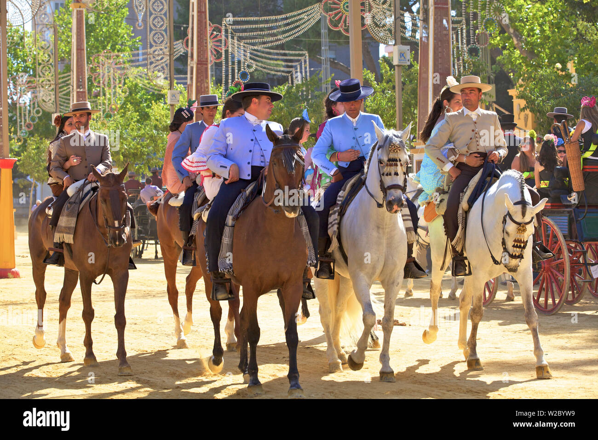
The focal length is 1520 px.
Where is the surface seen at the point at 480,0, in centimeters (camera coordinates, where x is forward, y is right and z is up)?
(5744, 687, 827)

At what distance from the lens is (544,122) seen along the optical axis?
183ft

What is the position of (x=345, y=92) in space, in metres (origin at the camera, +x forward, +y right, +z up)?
(18.37, 0.56, 1.54)

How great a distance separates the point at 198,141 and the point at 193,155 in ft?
14.3

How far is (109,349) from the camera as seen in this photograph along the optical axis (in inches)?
795

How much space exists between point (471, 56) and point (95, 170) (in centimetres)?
4668

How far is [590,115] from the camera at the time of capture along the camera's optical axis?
26.6 meters

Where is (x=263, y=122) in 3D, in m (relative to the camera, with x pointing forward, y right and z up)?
(16.64, -0.38, 1.06)

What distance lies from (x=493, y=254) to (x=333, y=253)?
187 cm

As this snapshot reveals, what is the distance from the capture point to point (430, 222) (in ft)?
68.3

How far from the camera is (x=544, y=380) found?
50.5 feet

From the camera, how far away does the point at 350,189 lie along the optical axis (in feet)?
56.9

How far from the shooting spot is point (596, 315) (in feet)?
80.2

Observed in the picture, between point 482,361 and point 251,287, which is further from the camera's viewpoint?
point 482,361

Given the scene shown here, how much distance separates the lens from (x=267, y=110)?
650 inches

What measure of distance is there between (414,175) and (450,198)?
11.6m

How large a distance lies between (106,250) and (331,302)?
2786 mm

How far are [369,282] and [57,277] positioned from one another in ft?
83.4

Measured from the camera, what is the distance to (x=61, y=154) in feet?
66.9

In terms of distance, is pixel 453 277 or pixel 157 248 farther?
pixel 157 248
